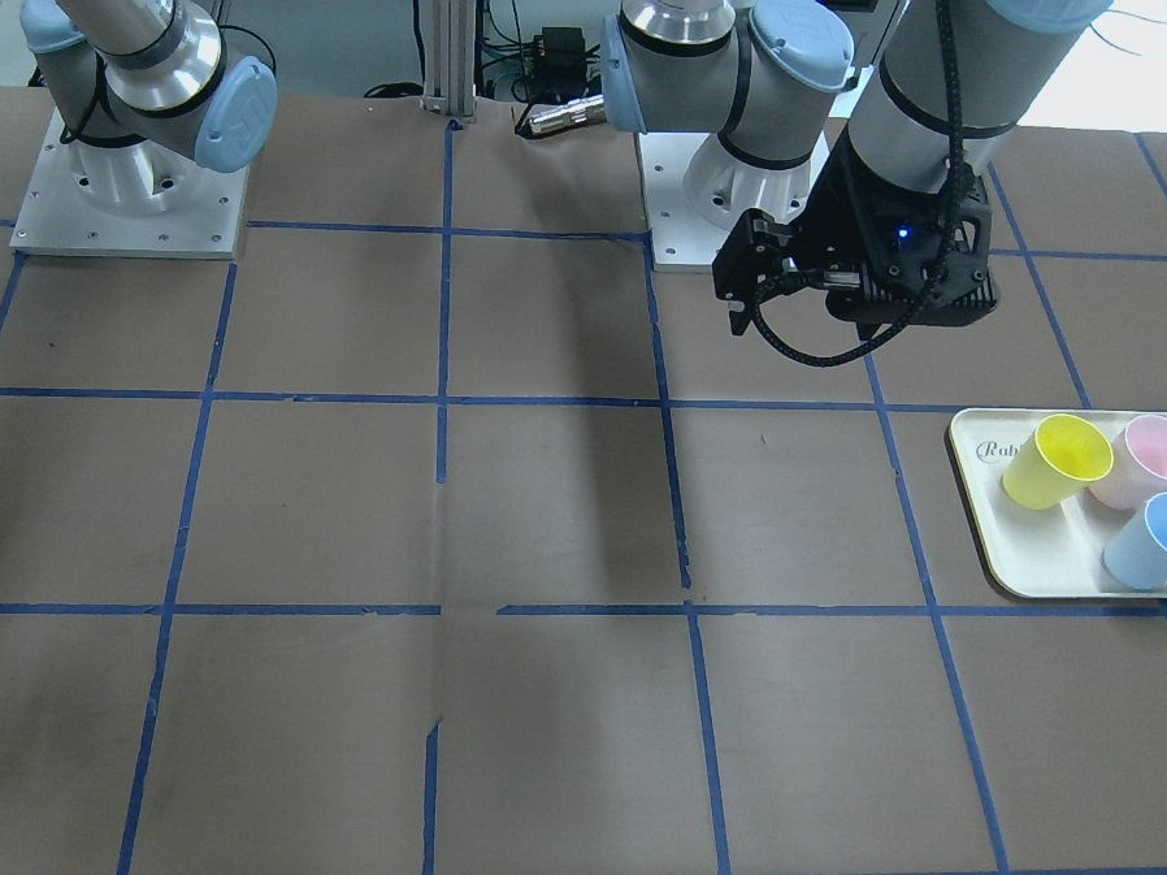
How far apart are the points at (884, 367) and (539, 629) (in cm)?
50.4
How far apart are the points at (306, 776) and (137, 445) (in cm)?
38.8
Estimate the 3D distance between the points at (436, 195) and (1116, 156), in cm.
91.4
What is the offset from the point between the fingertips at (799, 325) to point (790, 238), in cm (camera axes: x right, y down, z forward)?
-3.4, -3.8, -9.1
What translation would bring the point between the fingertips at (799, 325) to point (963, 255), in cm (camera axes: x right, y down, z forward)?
7.1, -2.8, -8.9
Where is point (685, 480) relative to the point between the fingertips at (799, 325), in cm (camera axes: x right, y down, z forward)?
-2.4, 11.1, 29.6
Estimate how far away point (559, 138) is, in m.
1.167
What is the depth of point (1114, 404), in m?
1.005
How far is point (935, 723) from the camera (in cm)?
82.4
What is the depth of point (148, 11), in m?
0.761
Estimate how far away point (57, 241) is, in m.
1.042
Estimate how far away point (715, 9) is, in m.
0.886
